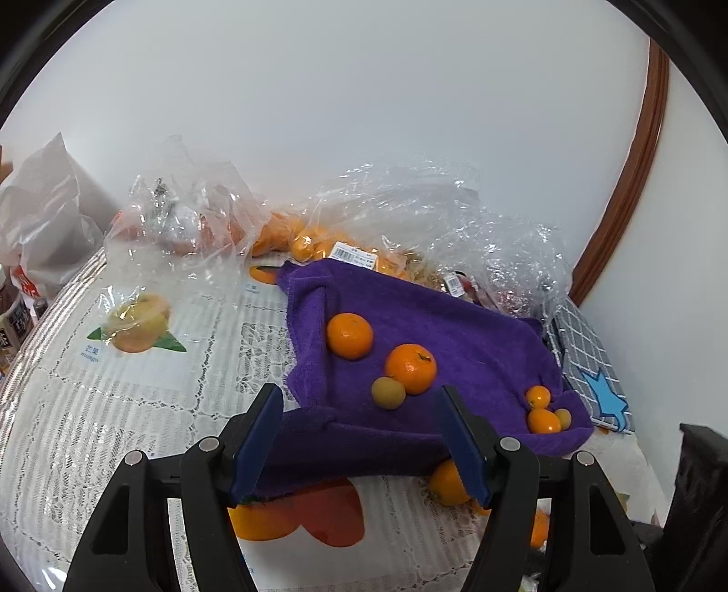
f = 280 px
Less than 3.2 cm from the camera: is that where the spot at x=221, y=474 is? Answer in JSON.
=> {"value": false}
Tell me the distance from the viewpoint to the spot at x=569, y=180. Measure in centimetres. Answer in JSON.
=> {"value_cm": 43.3}
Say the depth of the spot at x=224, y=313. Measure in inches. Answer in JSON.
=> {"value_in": 8.9}
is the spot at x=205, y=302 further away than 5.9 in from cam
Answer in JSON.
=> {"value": true}
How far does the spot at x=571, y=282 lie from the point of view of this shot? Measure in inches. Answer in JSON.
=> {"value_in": 16.1}
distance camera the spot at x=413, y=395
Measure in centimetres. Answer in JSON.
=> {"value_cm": 22.5}
